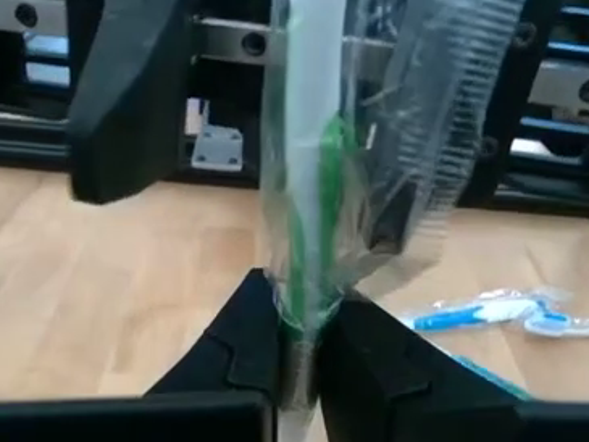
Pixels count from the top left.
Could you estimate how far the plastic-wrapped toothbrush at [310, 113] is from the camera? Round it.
7 centimeters
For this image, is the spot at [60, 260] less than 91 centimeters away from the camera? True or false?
true
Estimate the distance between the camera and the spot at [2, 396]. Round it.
30 centimeters
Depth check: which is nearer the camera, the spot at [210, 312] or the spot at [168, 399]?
the spot at [168, 399]
